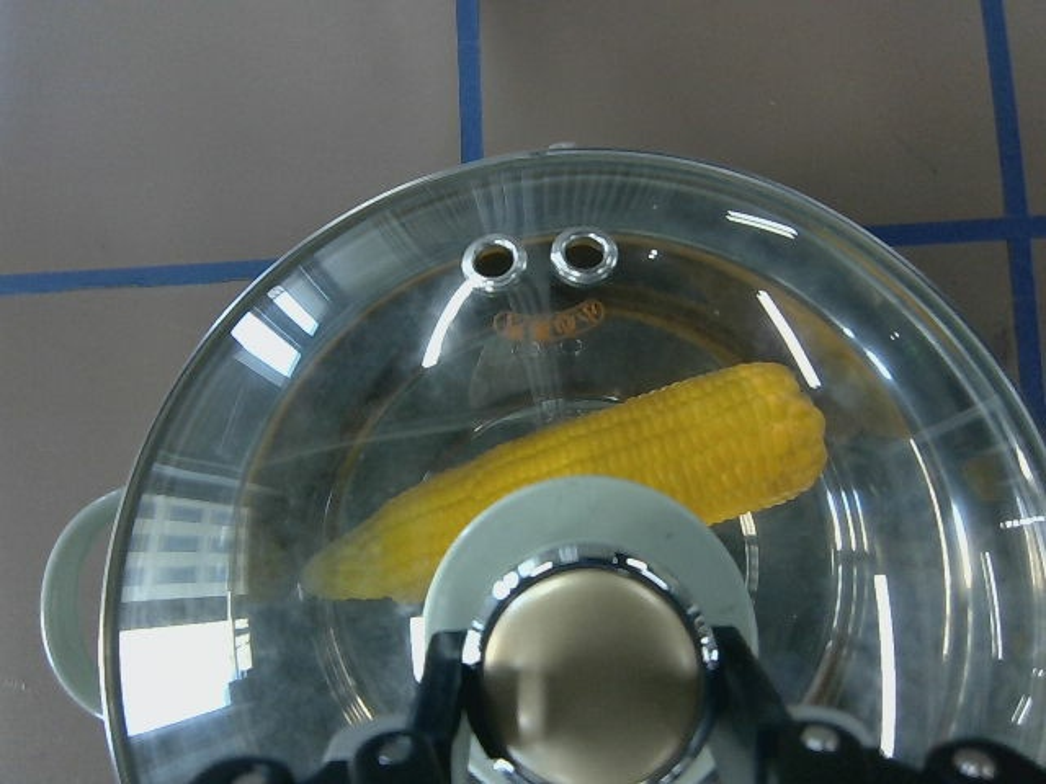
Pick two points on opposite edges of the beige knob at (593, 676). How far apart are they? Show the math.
Actual size: about 4.0 cm
Edge pixels: (482, 676), (701, 676)
Size in pixels = 701 - 482 = 219 px
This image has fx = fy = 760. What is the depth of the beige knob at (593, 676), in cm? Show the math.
Depth = focal length * actual size / size in pixels = 760 * 4.0 / 219 = 13.9 cm
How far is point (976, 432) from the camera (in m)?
0.20
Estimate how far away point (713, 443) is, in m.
0.23
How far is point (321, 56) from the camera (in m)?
0.35
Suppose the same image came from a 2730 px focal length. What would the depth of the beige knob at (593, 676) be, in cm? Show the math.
Depth = focal length * actual size / size in pixels = 2730 * 4.0 / 219 = 49.9 cm
